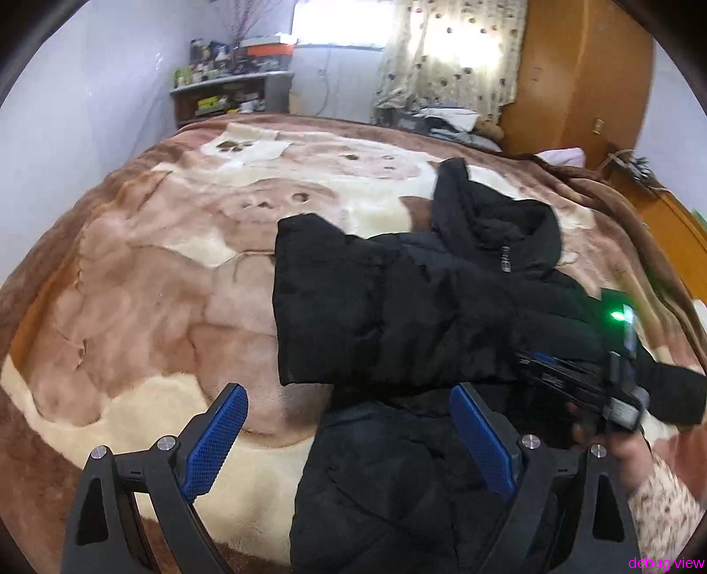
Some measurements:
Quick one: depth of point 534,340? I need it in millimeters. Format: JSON {"estimate_mm": 295}
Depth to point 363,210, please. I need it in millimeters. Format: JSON {"estimate_mm": 483}
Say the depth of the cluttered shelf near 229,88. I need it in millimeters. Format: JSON {"estimate_mm": 1189}
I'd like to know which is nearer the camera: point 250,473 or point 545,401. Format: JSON {"estimate": "point 250,473"}
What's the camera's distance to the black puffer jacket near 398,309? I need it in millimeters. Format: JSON {"estimate_mm": 237}
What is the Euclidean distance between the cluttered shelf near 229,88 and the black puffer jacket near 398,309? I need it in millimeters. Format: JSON {"estimate_mm": 1891}
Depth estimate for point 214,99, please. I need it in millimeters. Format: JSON {"estimate_mm": 1177}
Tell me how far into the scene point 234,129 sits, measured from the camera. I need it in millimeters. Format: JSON {"estimate_mm": 718}
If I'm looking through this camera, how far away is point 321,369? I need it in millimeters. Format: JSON {"estimate_mm": 220}
